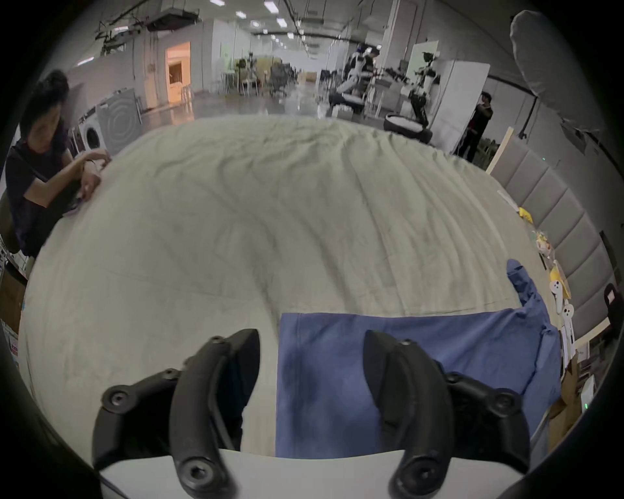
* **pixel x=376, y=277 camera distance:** 0.209 m.
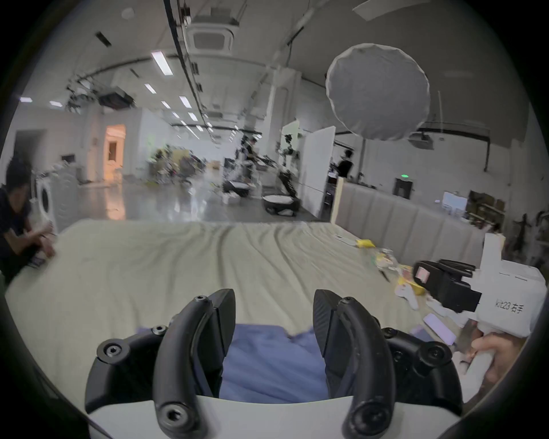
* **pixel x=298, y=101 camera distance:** 5.694 m.
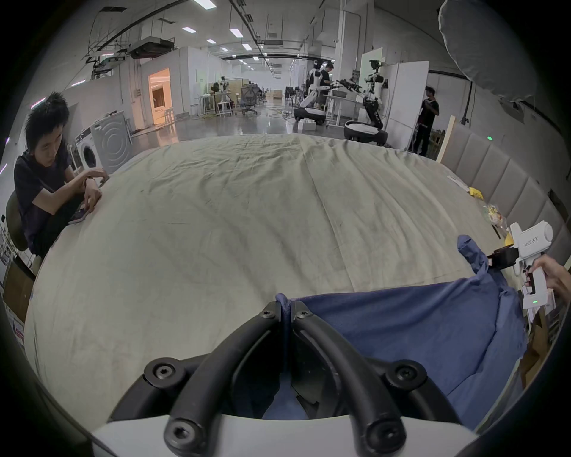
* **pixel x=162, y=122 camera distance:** 4.394 m.
